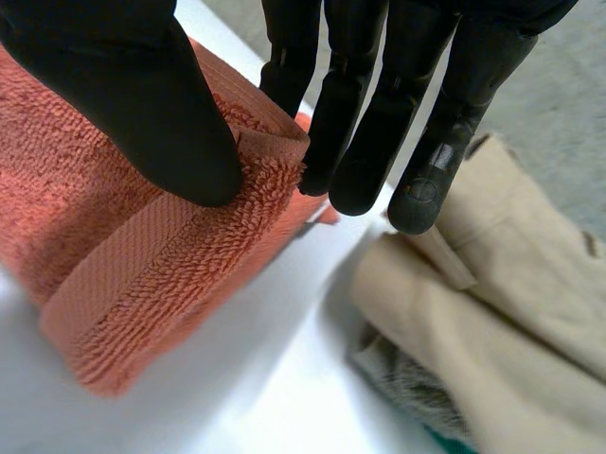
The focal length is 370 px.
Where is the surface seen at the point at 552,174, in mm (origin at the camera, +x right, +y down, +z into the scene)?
(382, -75, 558)

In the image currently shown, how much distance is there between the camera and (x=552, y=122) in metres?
0.54

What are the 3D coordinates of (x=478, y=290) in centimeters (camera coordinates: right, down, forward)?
(8.7, 3.3, 18.1)

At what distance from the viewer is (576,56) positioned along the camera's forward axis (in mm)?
506

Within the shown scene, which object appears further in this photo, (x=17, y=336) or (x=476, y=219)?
(x=476, y=219)

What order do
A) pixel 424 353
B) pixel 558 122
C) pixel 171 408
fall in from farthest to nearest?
pixel 558 122
pixel 424 353
pixel 171 408

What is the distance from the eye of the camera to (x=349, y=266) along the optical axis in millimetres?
331

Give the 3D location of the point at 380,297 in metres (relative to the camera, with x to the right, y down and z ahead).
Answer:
(0.043, 0.039, 0.200)

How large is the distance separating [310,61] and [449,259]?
0.11m

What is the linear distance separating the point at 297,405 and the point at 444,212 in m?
0.12

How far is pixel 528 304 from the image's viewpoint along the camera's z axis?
6.57 inches

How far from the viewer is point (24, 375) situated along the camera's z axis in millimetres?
124

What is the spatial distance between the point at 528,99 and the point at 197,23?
1.626ft

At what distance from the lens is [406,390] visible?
199 millimetres

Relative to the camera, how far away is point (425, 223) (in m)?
0.11

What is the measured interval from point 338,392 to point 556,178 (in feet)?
1.73

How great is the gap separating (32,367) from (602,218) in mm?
696

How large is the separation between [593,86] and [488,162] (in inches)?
15.59

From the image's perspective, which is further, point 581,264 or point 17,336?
point 581,264

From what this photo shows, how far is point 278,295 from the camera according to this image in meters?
0.24

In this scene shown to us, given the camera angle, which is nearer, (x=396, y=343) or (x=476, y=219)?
(x=476, y=219)

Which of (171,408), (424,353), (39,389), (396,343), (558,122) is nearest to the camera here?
(39,389)

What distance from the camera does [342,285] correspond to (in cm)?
30.0
